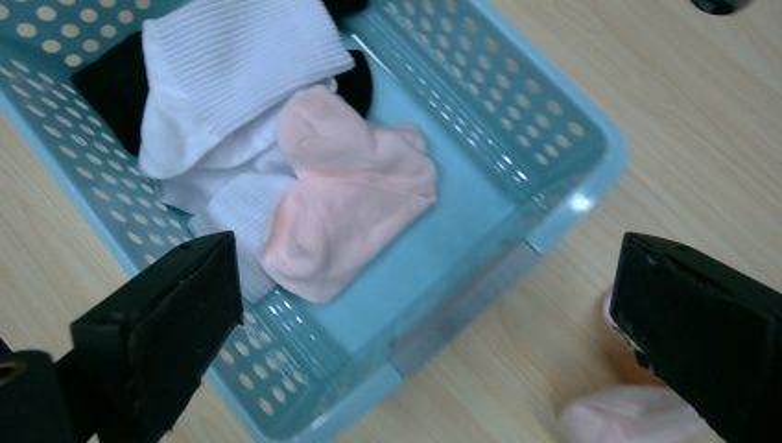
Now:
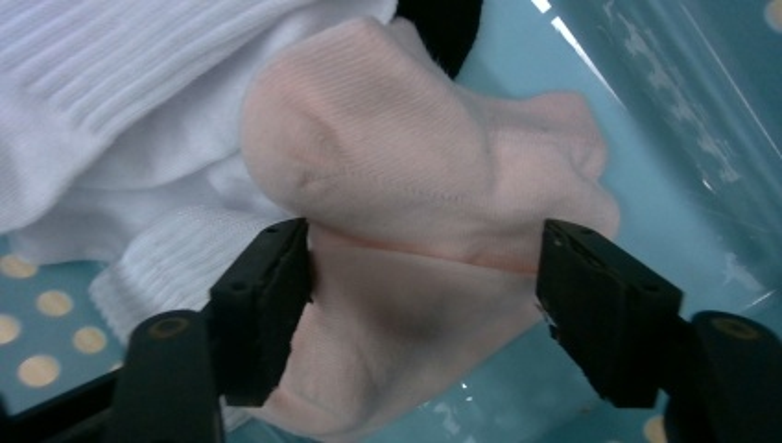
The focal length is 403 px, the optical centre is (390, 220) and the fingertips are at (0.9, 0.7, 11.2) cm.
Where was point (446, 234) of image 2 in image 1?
[357, 168]
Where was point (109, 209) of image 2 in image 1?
[200, 186]
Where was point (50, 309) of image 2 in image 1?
[174, 225]
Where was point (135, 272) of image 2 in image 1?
[216, 207]
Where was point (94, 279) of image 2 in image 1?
[191, 219]
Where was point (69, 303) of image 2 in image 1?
[180, 226]
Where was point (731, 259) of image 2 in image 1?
[494, 190]
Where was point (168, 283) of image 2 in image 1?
[232, 212]
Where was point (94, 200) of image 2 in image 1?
[196, 179]
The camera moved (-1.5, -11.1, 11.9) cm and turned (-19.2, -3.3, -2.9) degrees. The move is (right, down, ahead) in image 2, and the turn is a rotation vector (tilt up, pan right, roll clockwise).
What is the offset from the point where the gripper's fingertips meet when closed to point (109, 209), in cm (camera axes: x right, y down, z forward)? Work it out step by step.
In image 1: (200, 186)
Lens distortion: small
Corrected for the turn = (200, 186) rotated by (19.2, 3.3, 2.9) degrees = (217, 33)
Parallax in y = 33 - 209 = -176 px
Pixels from centre = 33 - 220 = -187 px
Depth = (focal length * move down - pixels from centre * move ahead) / parallax = (403 * (-11.1) - (-187) * 11.9) / (-176) = (-4473.3 - (-2225.3)) / (-176) = -2248 / (-176) = 12.8 cm
Right of the camera = (x - centre x) * depth / focal length = (109 - 390) * 12.8 / 403 = -8.9 cm
Down from the camera = (y - centre y) * depth / focal length = (209 - 220) * 12.8 / 403 = -0.3 cm
From the fingertips = (right, down, depth) - fingertips = (-8.9, -0.3, 12.8) - (0.9, 0.7, 11.2) = (-9.8, -1.0, 1.6) cm
Between the fingers? no
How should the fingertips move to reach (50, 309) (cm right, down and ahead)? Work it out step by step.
In image 1: (174, 225)
Lens distortion: small
Corrected for the turn = (174, 225) rotated by (19.2, 3.3, 2.9) degrees = (195, 76)
Parallax in y = 76 - 309 = -233 px
Pixels from centre = 76 - 220 = -144 px
Depth = (focal length * move down - pixels from centre * move ahead) / parallax = (403 * (-11.1) - (-144) * 11.9) / (-233) = (-4473.3 - (-1713.6)) / (-233) = -2759.7 / (-233) = 11.8 cm
Right of the camera = (x - centre x) * depth / focal length = (50 - 390) * 11.8 / 403 = -10.0 cm
Down from the camera = (y - centre y) * depth / focal length = (309 - 220) * 11.8 / 403 = 2.6 cm
From the fingertips = (right, down, depth) - fingertips = (-10.0, 2.6, 11.8) - (0.9, 0.7, 11.2) = (-10.9, 1.9, 0.6) cm
Between the fingers? no
